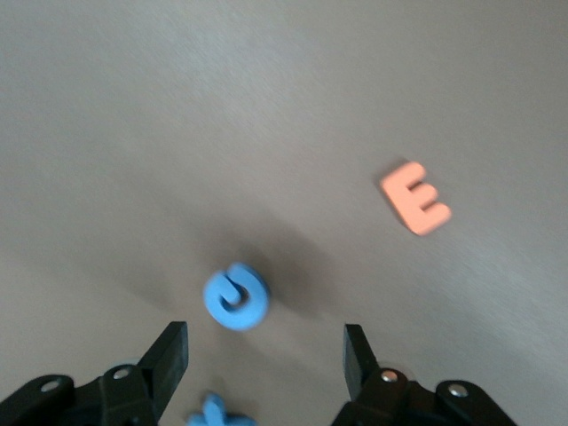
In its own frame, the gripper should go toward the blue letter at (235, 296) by 2 centimetres left and 2 centimetres up.
